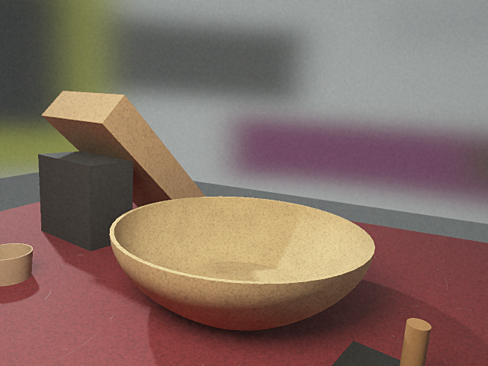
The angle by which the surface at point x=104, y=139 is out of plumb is 47°.
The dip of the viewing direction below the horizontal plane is 12°.
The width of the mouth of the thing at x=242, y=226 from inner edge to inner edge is 0.251 metres.
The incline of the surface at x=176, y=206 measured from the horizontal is 80°.
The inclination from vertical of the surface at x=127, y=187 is 0°.
